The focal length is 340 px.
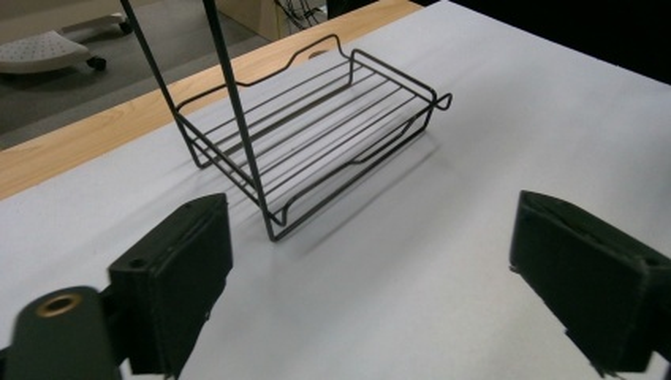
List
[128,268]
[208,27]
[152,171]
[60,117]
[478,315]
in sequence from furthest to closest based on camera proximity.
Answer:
[208,27], [60,117], [152,171], [478,315], [128,268]

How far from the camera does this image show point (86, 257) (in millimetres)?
245

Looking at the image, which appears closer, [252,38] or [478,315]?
[478,315]

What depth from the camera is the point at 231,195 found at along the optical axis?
285 mm

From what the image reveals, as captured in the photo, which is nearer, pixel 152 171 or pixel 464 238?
pixel 464 238

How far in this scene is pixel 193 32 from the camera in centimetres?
170.4

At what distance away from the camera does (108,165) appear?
302 millimetres

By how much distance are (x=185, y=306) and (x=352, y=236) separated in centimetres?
19.7

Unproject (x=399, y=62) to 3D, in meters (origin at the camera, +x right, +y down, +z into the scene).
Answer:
(0.083, -0.161, 0.435)

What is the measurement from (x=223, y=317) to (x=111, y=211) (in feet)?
0.44

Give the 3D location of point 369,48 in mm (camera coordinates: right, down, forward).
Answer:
(47, -188, 455)

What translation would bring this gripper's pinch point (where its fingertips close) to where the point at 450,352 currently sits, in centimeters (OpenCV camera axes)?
(6.1, 9.4, 9.9)

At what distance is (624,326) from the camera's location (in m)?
0.06

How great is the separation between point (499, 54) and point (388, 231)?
33.8cm

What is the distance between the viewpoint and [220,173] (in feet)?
0.99

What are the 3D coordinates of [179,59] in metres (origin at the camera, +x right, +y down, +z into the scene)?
(-0.701, -0.589, 1.544)

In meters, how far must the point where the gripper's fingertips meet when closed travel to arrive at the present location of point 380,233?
0.16

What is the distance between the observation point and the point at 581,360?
8.28 inches

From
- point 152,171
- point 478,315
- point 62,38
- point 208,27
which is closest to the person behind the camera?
point 478,315

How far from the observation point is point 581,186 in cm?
30.5

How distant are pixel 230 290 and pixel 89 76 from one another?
163.3 cm

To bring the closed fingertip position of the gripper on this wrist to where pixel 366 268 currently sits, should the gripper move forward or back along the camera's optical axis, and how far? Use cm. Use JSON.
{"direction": "forward", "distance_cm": 13.4}

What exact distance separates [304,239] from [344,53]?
0.28 metres

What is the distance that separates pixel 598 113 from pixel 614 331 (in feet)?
1.34

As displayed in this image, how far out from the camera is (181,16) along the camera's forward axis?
1.81 metres

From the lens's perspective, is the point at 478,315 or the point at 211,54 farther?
the point at 211,54

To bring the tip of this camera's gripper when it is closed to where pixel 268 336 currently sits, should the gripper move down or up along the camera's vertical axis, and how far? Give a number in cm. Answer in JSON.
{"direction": "down", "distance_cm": 8.5}
